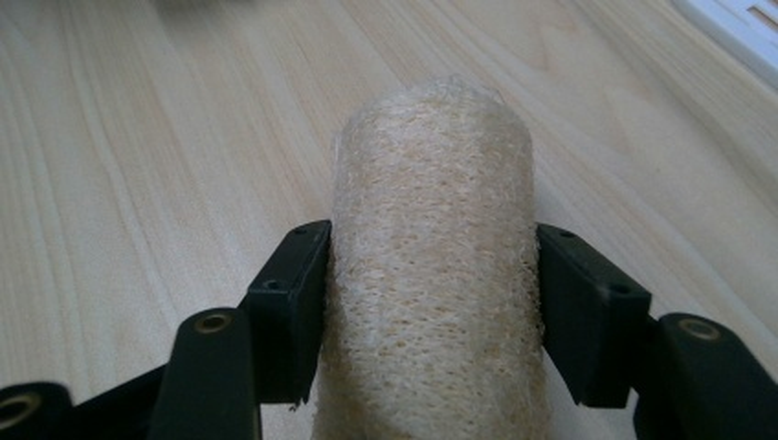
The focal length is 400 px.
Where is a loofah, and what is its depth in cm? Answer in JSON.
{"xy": [430, 371], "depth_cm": 6.4}
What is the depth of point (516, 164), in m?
0.08
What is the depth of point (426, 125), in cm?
7.7
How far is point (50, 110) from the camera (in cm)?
15.6
